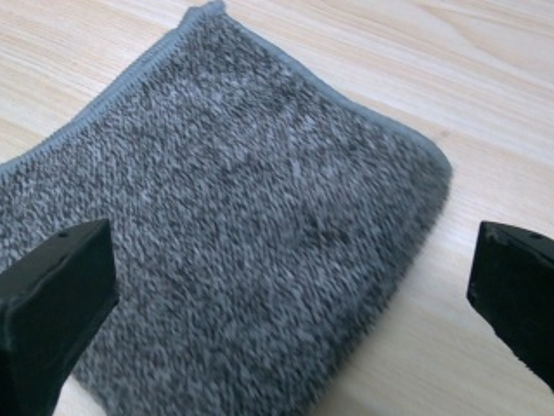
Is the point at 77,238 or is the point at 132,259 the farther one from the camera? point at 132,259
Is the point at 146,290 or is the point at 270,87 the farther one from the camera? point at 270,87
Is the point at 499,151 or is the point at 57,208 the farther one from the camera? point at 499,151
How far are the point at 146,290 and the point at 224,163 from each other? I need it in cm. 5.5
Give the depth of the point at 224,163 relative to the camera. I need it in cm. 14.6
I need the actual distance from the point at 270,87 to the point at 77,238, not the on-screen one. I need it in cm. 10.9
